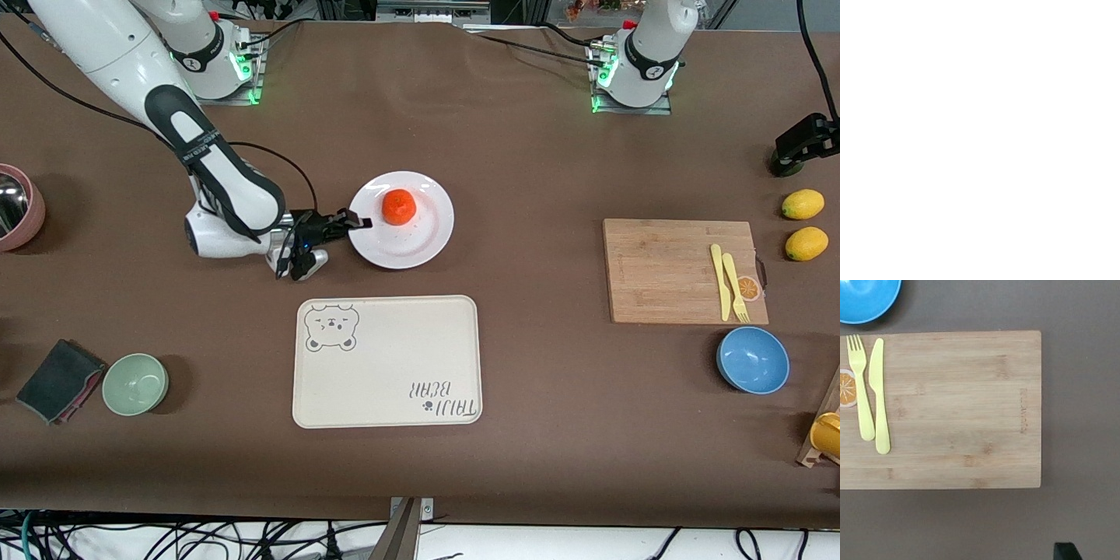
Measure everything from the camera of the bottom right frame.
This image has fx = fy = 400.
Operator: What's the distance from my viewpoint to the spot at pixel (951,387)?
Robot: Roughly 583 millimeters.
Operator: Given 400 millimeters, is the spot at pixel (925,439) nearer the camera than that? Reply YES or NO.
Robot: NO.
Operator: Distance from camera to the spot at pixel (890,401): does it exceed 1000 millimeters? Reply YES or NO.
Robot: NO.
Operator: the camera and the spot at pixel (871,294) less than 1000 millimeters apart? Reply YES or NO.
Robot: YES.
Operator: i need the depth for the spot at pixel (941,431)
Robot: Roughly 597 millimeters.
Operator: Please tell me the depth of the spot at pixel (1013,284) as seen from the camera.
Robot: Roughly 567 millimeters.
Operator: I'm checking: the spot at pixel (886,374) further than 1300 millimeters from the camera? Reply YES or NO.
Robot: NO.
